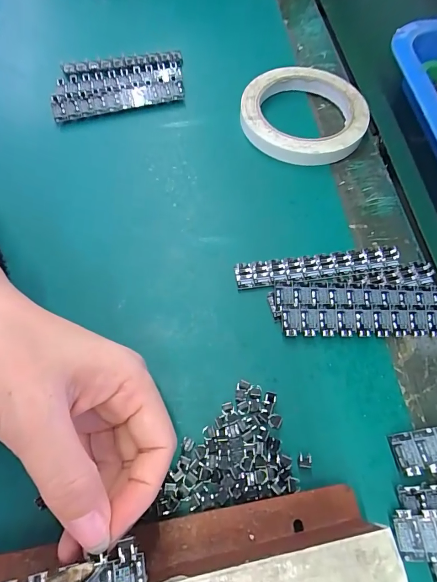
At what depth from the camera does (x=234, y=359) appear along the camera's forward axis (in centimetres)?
20.9

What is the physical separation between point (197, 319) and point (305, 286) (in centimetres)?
7.0

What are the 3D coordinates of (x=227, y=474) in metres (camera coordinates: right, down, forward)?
(0.005, 0.092, 0.177)

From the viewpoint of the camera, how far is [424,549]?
0.160 m

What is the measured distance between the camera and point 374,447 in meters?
0.187

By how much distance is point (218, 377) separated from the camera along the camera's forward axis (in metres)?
0.203

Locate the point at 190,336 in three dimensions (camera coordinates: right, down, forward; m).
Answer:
(-0.017, 0.028, 0.214)

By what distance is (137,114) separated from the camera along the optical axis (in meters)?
0.296

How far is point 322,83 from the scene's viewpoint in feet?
1.002

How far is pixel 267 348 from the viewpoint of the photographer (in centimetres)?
21.2

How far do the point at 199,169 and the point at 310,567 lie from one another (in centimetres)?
24.8

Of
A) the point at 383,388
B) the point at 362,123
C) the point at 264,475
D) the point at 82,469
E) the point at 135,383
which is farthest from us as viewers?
the point at 362,123

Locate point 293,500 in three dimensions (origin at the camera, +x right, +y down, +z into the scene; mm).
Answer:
(36, 101, 169)

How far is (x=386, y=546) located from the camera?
0.444 ft

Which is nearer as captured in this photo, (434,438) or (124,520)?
(124,520)

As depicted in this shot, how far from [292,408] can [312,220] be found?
131 millimetres

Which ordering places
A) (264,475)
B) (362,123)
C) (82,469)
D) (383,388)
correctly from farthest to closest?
(362,123), (383,388), (264,475), (82,469)

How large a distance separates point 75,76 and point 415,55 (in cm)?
29.4

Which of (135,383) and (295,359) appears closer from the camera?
(135,383)

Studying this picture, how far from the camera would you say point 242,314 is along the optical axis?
0.726 feet

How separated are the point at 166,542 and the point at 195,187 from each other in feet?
0.723

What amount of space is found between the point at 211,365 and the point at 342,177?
17.9cm

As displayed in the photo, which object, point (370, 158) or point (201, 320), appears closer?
point (201, 320)
